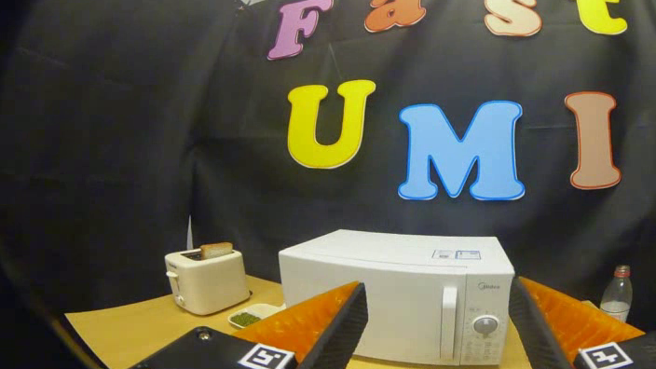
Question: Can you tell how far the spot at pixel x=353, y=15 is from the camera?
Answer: around 96.1 cm

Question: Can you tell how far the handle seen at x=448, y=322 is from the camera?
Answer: around 38.7 cm

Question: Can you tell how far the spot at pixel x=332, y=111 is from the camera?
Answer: around 93.3 cm

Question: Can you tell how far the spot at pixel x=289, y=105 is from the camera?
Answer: around 101.7 cm

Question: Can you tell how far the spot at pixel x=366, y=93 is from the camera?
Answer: around 88.1 cm

